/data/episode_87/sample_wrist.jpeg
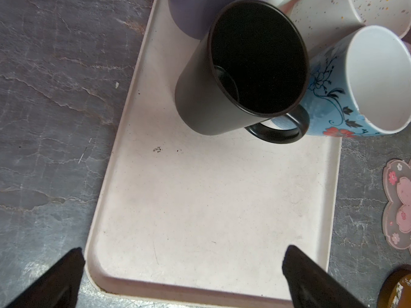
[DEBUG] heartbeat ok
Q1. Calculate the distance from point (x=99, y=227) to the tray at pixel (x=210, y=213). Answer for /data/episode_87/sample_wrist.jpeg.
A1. About 11.2 centimetres.

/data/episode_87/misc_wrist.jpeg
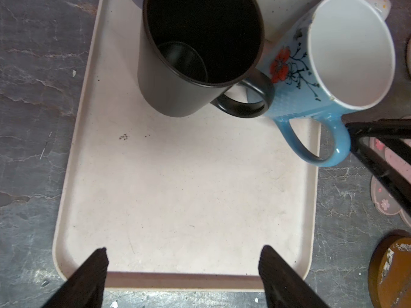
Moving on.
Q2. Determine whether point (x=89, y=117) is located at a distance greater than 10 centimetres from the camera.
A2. Yes.

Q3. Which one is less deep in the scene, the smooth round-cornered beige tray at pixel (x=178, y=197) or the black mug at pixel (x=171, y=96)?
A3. The black mug.

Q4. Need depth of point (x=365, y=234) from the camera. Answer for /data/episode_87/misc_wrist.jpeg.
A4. About 30.9 centimetres.

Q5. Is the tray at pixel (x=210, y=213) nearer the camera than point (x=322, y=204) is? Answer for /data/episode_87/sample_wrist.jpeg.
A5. Yes.

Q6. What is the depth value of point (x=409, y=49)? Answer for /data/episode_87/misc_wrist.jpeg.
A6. About 34.5 centimetres.

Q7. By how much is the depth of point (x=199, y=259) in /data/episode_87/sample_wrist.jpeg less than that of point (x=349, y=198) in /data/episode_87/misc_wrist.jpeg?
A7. 7.8 centimetres.

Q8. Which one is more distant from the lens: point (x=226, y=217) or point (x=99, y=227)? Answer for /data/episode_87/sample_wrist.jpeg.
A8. Point (x=226, y=217).

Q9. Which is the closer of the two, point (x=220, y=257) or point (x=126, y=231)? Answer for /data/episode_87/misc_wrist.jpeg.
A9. Point (x=126, y=231).

